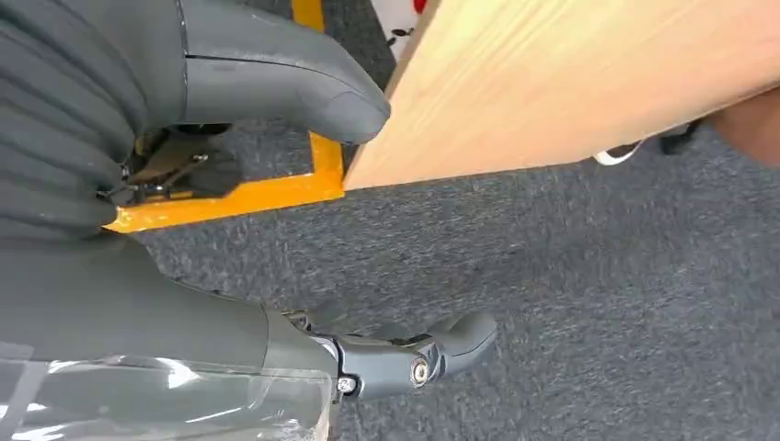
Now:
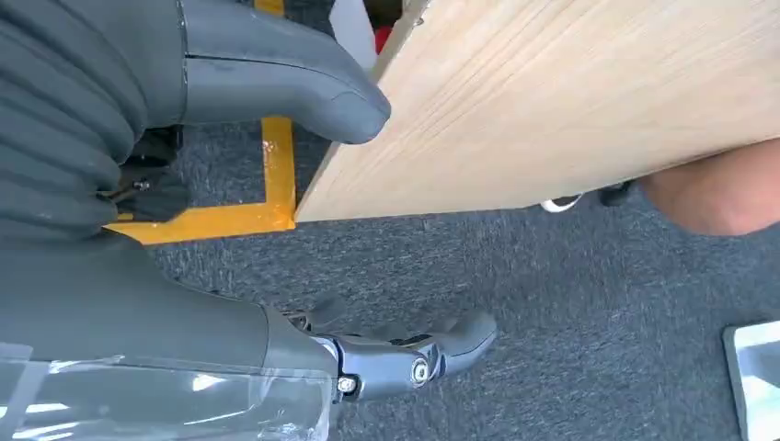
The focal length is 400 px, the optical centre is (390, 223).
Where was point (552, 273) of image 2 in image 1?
[610, 228]
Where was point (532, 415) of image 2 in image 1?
[594, 374]
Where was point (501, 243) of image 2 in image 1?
[554, 200]
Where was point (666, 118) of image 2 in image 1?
[756, 27]
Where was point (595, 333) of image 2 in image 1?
[660, 289]
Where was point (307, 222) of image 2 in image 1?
[356, 190]
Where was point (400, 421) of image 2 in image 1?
[459, 381]
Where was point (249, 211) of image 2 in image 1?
[299, 182]
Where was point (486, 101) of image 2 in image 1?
[551, 21]
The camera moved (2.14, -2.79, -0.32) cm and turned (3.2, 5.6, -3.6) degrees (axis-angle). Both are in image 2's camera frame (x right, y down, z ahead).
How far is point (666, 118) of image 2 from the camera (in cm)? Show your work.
In image 1: (756, 27)
Lens distortion: small
Corrected for the turn = (756, 27) rotated by (-3.2, -5.6, 3.6) degrees = (692, 88)
Disparity in y = 88 − 118 = -30 px
Pixels from centre = 88 − 223 = -135 px
Depth = (focal length × move down − pixels from centre × move ahead) / disparity = (400 × (-2.79) − (-135) × (-0.32)) / (-30) = (-1116 − 43.2) / (-30) = -1159.2 / (-30) = 38.6 cm
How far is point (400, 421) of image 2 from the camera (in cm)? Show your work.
In image 1: (459, 381)
Lens distortion: small
Corrected for the turn = (459, 381) rotated by (-3.2, -5.6, 3.6) degrees = (410, 408)
Disparity in y = 408 − 421 = -13 px
Pixels from centre = 408 − 223 = 185 px
Depth = (focal length × move down − pixels from centre × move ahead) / disparity = (400 × (-2.79) − 185 × (-0.32)) / (-13) = (-1116 − (-59.2)) / (-13) = -1056.8 / (-13) = 81.3 cm
